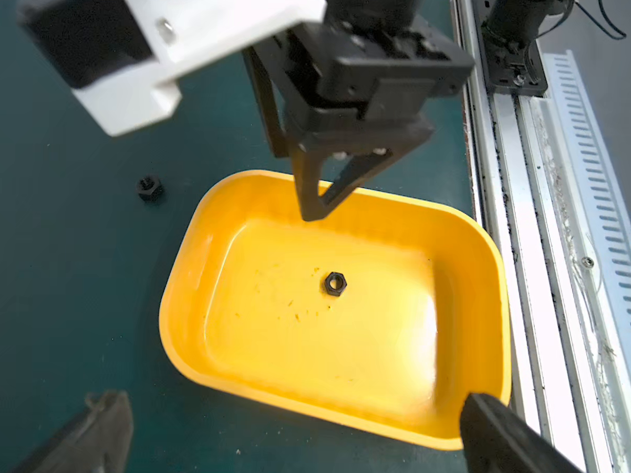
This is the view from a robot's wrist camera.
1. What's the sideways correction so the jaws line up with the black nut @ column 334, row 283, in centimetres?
right: 3.5 cm
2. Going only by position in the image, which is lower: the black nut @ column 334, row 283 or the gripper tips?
the gripper tips
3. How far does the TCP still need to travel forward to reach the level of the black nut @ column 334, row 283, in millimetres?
197 mm
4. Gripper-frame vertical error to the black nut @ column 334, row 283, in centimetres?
down: 11.0 cm
